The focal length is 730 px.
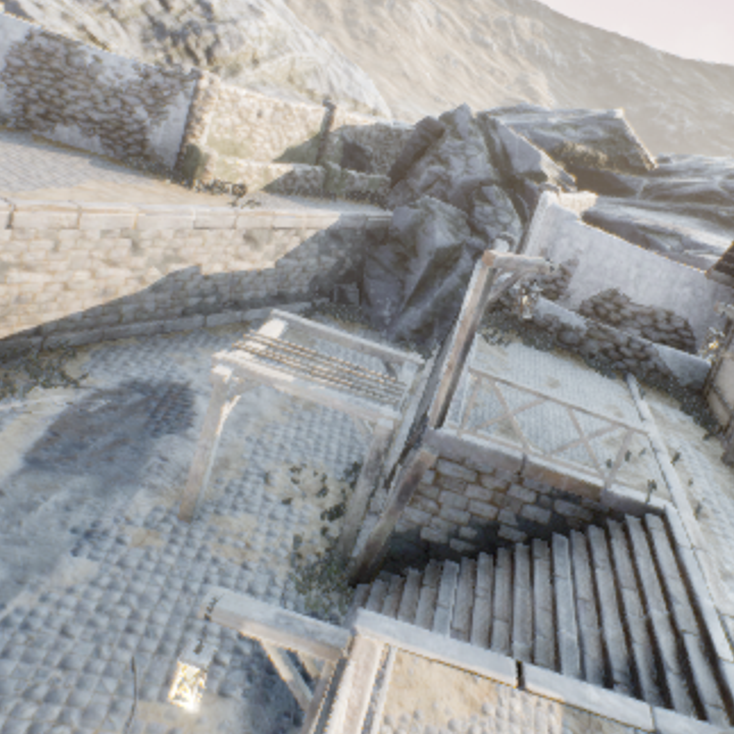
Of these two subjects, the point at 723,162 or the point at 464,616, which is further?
the point at 723,162

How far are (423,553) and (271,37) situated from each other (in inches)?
1061

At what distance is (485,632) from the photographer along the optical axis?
35.1 feet

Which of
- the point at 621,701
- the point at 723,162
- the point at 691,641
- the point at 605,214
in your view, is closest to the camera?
the point at 621,701

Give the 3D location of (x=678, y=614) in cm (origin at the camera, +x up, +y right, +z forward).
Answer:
(-313, 400, 924)

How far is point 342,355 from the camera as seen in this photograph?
22.3 meters

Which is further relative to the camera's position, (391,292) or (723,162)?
(723,162)

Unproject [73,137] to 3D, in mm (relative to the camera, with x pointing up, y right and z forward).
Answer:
(6859, -8425, 22248)

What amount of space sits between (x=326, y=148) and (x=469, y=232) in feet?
20.7

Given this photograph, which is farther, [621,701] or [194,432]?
[194,432]

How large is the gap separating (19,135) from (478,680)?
20.3 m

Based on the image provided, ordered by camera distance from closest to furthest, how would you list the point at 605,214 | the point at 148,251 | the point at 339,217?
the point at 148,251, the point at 339,217, the point at 605,214

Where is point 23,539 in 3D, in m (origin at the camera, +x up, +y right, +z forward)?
(-2.48, -5.04, 12.46)

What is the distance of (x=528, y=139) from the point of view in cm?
2989

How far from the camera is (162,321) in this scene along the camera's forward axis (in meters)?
20.2

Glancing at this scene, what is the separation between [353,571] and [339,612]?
0.68m

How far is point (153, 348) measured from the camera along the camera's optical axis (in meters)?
19.4

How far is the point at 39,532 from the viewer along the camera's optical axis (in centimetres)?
1267

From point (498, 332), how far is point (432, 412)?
624 cm

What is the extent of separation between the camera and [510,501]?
39.4ft

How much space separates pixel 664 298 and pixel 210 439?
35.9 feet

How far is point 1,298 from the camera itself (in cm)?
1653

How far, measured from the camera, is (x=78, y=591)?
11772 mm
